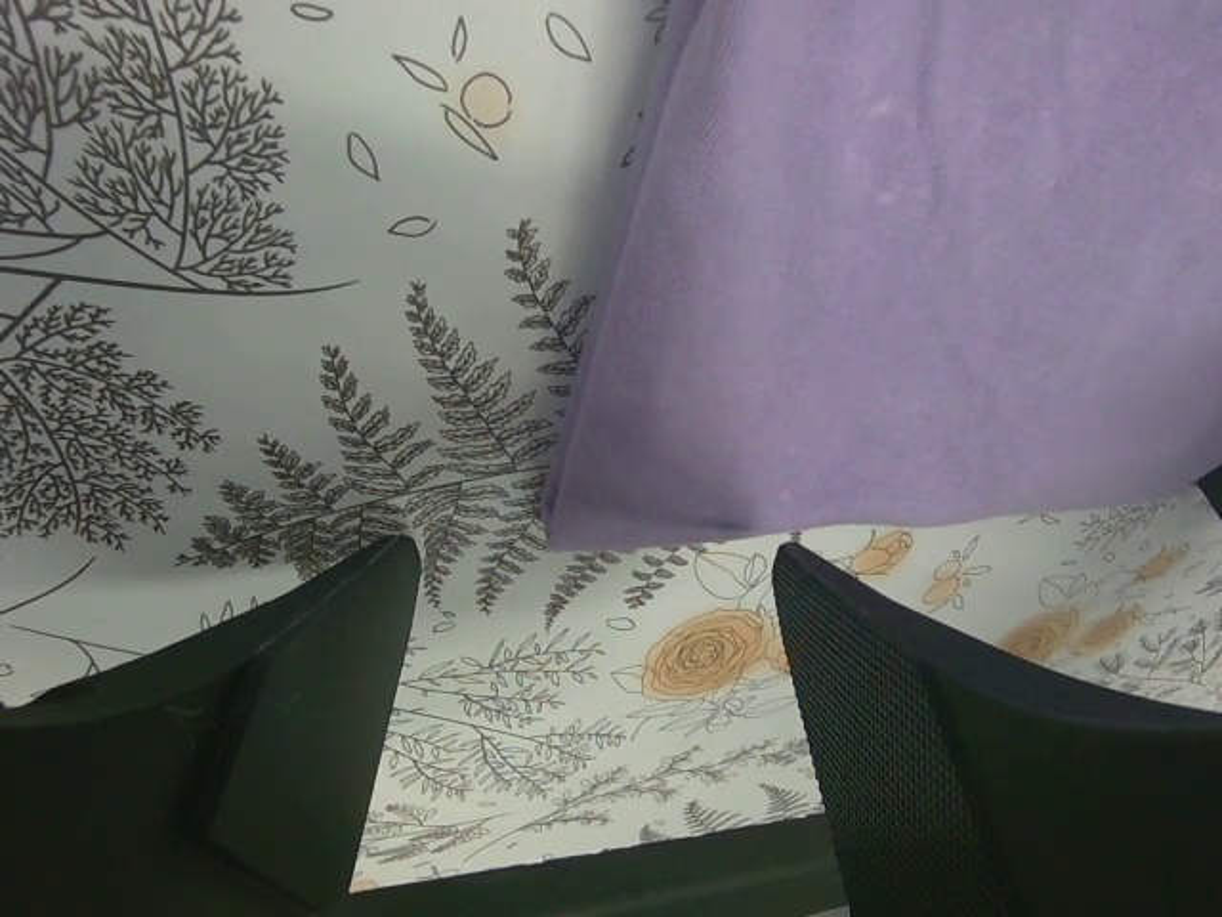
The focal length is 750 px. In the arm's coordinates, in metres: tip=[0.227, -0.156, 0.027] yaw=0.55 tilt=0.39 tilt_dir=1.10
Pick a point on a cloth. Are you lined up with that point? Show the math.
Cloth: pixel (913, 287)
Where the gripper would land: (573, 523)
Offset right in the picture ≈ 0.067 m
Offset up in the picture ≈ 0.046 m
Picture right, in the arm's axes = (cos(yaw), sin(yaw)) = (cos(0.55), sin(0.55)) = (0.853, 0.523)
Picture up, in the arm's axes = (-sin(yaw), cos(yaw)) = (-0.523, 0.853)
Move = offset right × picture right + offset up × picture up = 0.067 × (0.853, 0.523) + 0.046 × (-0.523, 0.853) = (0.033, 0.074) m
Target = tip + move = (0.227, -0.156) + (0.033, 0.074) = (0.260, -0.082) m
Distance to move = √(0.033² + 0.074²) = 0.081 m
Lined up (within 0.02 m)? 0.081 ≥ 0.02, so no
